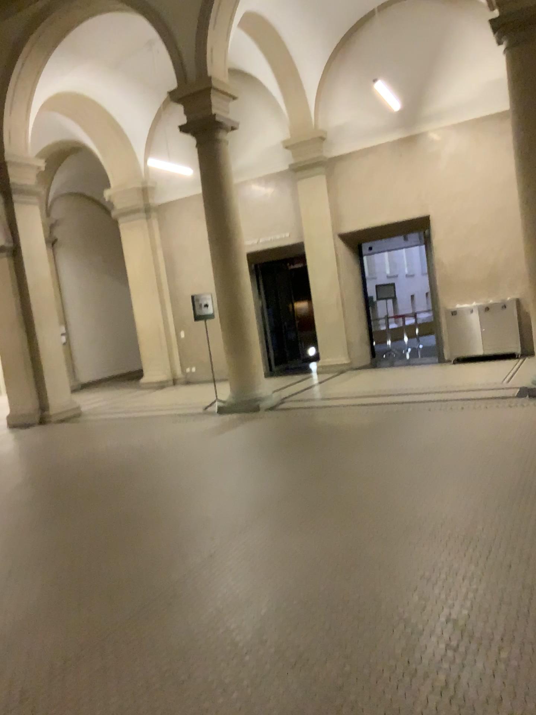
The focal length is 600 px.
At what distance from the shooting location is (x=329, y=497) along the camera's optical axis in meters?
4.28

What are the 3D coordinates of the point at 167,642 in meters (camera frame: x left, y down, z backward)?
(0.44, 1.30, -2.66)

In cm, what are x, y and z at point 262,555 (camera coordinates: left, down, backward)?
(2, 118, -343)

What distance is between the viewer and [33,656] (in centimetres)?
270

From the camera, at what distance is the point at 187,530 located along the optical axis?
13.1 ft

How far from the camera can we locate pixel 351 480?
180 inches

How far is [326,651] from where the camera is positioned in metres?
2.43

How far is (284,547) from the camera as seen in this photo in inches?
138

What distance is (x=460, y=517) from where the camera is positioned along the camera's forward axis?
3.60 meters

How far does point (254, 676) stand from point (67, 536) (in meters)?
2.33

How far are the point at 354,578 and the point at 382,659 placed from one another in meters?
0.69

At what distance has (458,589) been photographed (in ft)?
9.11

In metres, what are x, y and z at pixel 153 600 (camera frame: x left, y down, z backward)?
(0.58, 1.29, -3.07)

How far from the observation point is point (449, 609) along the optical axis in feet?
8.61
